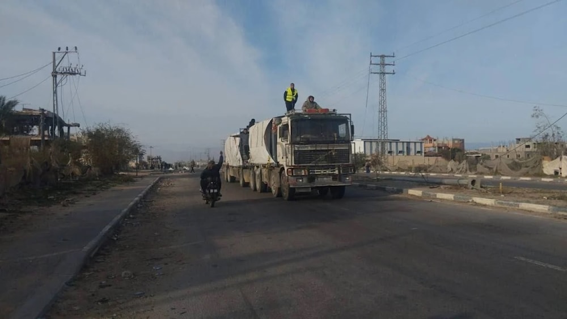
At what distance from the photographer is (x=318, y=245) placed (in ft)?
30.7

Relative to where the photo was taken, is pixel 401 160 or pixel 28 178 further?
pixel 401 160

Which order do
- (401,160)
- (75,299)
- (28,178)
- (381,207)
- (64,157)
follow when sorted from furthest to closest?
1. (401,160)
2. (64,157)
3. (28,178)
4. (381,207)
5. (75,299)

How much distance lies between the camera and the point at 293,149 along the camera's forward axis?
17.3 metres

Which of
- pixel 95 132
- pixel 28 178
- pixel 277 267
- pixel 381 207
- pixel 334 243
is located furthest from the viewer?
pixel 95 132

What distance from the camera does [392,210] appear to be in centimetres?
1502

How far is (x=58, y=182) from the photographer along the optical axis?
85.5 feet

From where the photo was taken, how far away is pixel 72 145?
134 ft

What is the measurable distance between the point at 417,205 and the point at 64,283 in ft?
41.6

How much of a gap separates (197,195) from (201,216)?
30.6ft

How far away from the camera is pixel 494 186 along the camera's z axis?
23250 mm

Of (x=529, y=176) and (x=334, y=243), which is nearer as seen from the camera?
(x=334, y=243)

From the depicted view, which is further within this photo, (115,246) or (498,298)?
(115,246)

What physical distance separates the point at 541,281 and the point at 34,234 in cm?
1000

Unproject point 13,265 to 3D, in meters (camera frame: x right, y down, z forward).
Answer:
(-4.35, 1.71, 7.64)

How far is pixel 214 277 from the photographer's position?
7016mm

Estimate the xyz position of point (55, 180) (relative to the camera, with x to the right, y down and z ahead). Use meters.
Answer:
(-12.36, 1.14, 25.73)

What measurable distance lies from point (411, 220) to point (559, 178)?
25.2 metres

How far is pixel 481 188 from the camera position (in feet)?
69.9

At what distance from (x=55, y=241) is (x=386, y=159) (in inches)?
2244

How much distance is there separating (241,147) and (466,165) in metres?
25.5

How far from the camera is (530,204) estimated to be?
14688 mm

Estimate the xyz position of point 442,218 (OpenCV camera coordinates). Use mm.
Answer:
(4281, 1602, 12758)
